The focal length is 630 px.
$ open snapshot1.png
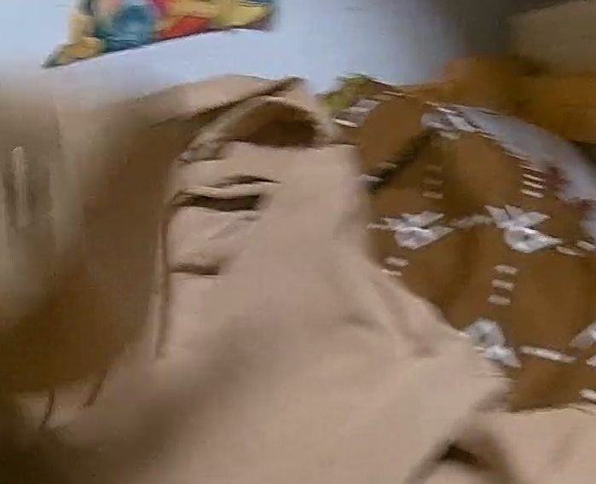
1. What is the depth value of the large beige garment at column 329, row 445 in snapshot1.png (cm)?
25.4 cm
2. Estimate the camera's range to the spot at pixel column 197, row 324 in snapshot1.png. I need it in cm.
38.3 cm
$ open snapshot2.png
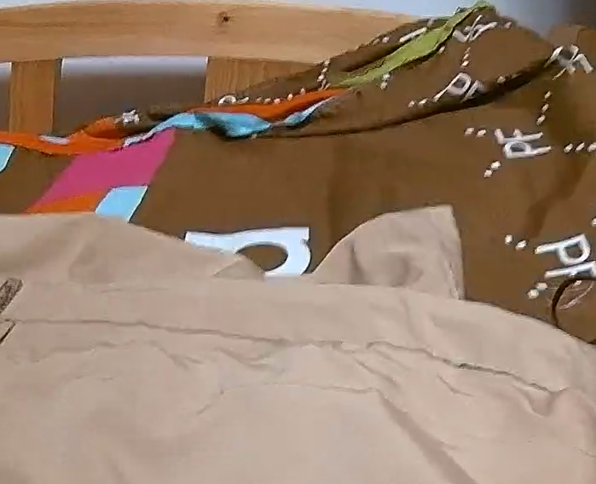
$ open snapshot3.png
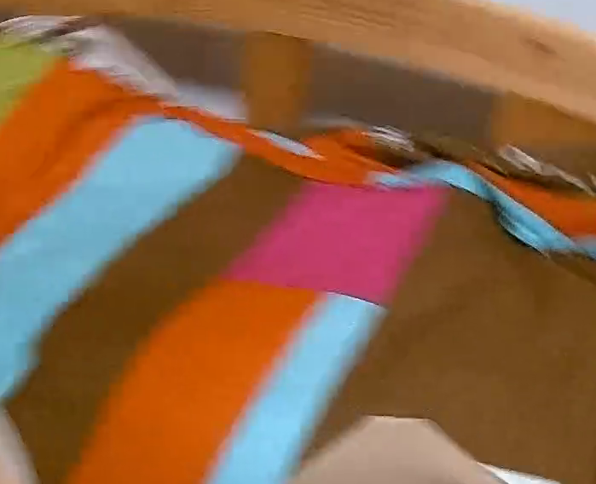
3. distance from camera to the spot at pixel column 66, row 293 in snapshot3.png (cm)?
34.8 cm
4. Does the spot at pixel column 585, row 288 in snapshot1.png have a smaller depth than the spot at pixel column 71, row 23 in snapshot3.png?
yes
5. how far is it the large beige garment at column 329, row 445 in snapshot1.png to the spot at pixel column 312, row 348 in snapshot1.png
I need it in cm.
5.9 cm
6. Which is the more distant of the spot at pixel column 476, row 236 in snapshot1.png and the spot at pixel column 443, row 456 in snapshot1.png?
the spot at pixel column 476, row 236 in snapshot1.png
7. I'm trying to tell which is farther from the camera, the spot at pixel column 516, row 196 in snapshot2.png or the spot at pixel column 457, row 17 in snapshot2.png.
the spot at pixel column 457, row 17 in snapshot2.png
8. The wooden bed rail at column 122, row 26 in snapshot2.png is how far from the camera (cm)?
55.2 cm
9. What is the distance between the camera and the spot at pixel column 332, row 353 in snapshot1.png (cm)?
29.6 cm
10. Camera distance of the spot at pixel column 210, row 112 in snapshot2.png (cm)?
51.4 cm
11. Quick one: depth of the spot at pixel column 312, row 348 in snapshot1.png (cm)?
30.2 cm
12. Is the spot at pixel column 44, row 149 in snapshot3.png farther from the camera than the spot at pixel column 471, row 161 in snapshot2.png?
yes
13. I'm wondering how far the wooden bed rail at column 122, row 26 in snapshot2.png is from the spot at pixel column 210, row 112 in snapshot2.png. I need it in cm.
13.6 cm
